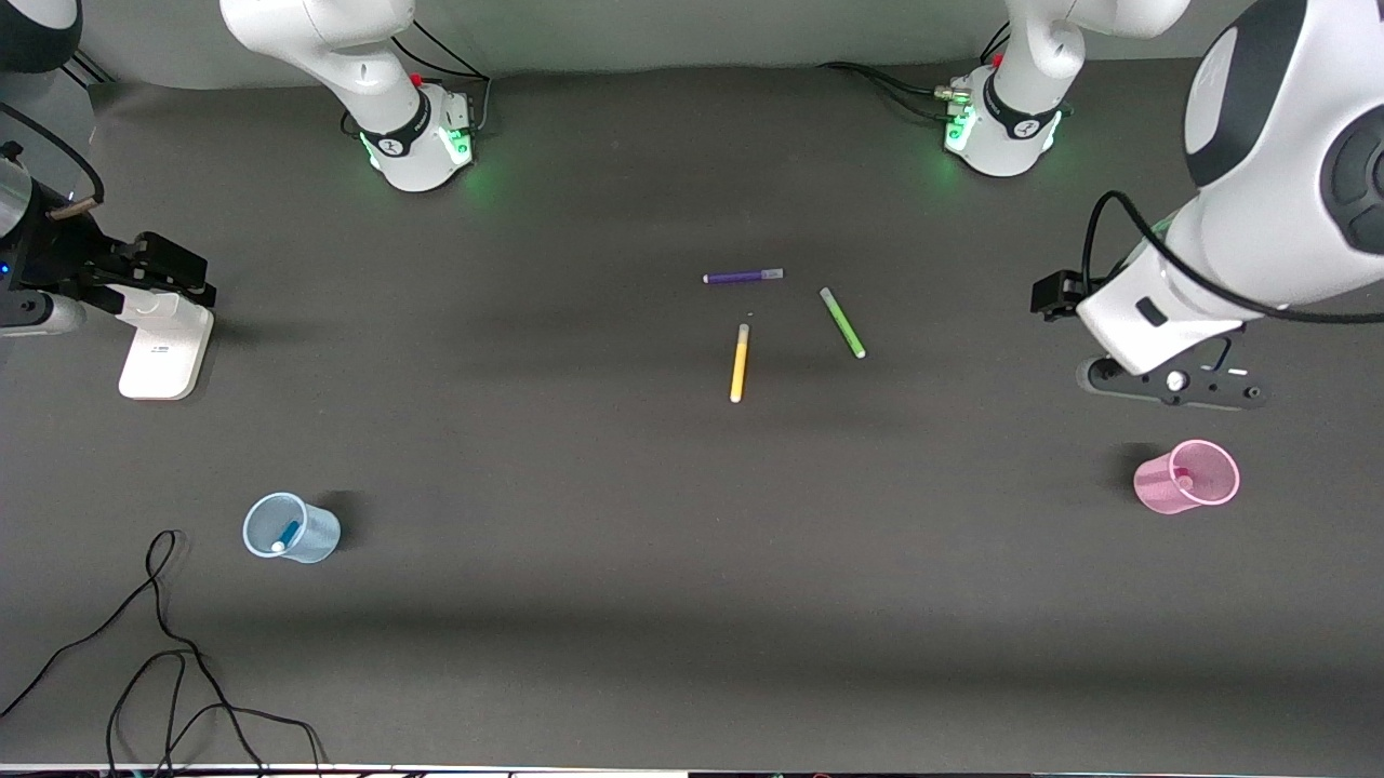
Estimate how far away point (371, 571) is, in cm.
102.9
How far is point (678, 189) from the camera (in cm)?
123.9
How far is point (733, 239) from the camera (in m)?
1.199
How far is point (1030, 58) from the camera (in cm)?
101.9
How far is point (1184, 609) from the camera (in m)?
0.967
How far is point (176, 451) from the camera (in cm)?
111.7
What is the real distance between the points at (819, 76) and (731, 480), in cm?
78.6
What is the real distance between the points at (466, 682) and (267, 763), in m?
0.280
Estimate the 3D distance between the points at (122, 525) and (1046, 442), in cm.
140.9
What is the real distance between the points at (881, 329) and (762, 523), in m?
0.370
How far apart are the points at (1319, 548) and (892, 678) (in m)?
0.627
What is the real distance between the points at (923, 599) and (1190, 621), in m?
0.358
